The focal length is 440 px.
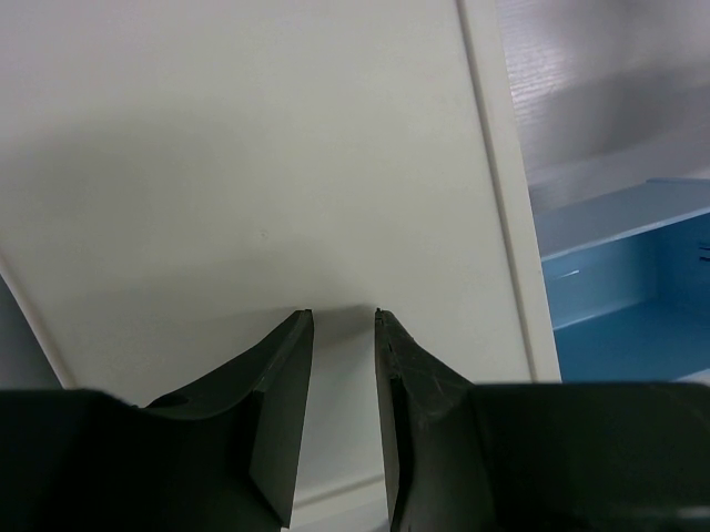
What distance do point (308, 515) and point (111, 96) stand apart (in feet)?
0.526

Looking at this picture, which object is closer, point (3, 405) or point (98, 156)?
point (3, 405)

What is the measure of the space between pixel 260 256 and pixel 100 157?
54mm

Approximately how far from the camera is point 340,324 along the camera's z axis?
0.148 metres

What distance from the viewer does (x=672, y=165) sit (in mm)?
315

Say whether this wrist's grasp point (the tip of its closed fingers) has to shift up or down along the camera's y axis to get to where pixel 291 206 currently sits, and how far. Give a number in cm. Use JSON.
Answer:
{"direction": "up", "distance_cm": 3.7}

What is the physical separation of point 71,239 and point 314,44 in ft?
0.304

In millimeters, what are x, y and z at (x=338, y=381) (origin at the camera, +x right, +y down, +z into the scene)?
(-7, 41, 154)

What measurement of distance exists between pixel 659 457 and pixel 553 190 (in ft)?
1.019

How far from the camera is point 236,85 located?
0.125 meters

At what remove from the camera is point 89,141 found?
123 millimetres

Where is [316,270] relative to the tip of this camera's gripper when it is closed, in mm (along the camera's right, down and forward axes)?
(-7, -17, -7)

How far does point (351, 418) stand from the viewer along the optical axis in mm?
158

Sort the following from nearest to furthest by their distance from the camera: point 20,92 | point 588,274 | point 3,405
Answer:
point 3,405 → point 20,92 → point 588,274

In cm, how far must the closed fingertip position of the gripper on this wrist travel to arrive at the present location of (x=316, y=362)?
1.7

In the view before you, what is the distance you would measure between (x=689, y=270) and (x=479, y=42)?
0.596ft

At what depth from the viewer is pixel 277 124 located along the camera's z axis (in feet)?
0.423

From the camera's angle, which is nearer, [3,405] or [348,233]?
[3,405]

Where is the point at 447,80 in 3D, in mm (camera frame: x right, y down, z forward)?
(27, -56, 131)

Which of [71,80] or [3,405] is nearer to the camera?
[3,405]

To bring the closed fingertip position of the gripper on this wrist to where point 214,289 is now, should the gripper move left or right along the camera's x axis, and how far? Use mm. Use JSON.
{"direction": "left", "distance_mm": 40}

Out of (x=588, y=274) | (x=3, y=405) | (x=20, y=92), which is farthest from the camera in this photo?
(x=588, y=274)

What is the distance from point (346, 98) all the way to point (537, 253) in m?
0.082

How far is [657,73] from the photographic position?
0.972 feet

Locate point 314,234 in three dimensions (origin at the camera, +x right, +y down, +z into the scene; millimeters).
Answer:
(-14, -10, 139)

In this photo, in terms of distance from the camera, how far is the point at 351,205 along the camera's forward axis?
13.8 centimetres

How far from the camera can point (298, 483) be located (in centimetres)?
16.4
